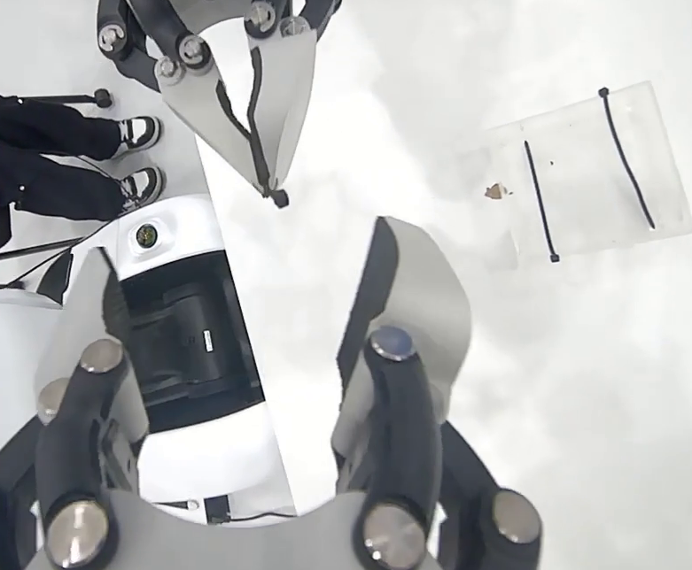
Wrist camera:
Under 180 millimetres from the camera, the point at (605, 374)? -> no
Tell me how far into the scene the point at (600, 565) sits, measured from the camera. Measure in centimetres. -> approx. 33.7 centimetres
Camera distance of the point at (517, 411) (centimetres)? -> approx. 34.7 centimetres
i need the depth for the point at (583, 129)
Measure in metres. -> approx. 0.314 metres
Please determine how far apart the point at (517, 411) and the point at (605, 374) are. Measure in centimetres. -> approx. 6.2 centimetres
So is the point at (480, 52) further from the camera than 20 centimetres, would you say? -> yes
